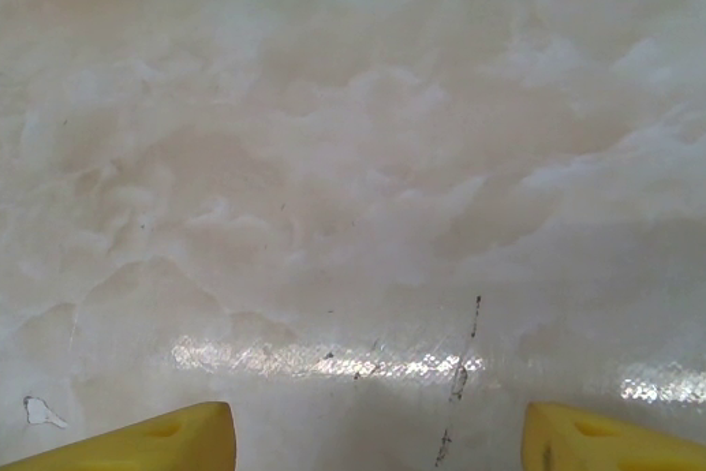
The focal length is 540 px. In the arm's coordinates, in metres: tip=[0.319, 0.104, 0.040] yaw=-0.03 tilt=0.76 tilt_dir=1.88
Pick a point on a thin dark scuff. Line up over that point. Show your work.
Thin dark scuff: at (463, 372)
Spot straight below the gripper: (417, 415)
Gap right in the picture ≈ 0.011 m
Gap up in the picture ≈ 0.009 m
Picture right, in the arm's axes = (cos(yaw), sin(yaw)) = (cos(-0.03), sin(-0.03)) = (1.000, -0.030)
Picture up, in the arm's axes = (-sin(yaw), cos(yaw)) = (0.030, 1.000)
Move = gap right × picture right + gap up × picture up = 0.011 × (1.000, -0.030) + 0.009 × (0.030, 1.000) = (0.011, 0.009) m
New position = tip + move = (0.319, 0.104) + (0.011, 0.009) = (0.330, 0.113) m
Distance to move = √(0.011² + 0.009²) = 0.014 m
Already lined up (within 0.02 m)? 0.014 < 0.02, so yes
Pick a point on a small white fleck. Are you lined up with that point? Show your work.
Small white fleck: at (37, 411)
Spot straight below the gripper: (417, 415)
Gap right in the picture ≈ -0.108 m
Gap up in the picture ≈ -0.001 m
Picture right, in the arm's axes = (cos(yaw), sin(yaw)) = (cos(-0.03), sin(-0.03)) = (1.000, -0.030)
Picture up, in the arm's axes = (-sin(yaw), cos(yaw)) = (0.030, 1.000)
Move = gap right × picture right + gap up × picture up = -0.108 × (1.000, -0.030) + (-0.001) × (0.030, 1.000) = (-0.108, 0.002) m
New position = tip + move = (0.319, 0.104) + (-0.108, 0.002) = (0.211, 0.106) m
Distance to move = √((-0.108)² + 0.002²) = 0.108 m
Lined up (within 0.02 m)? 0.108 ≥ 0.02, so no
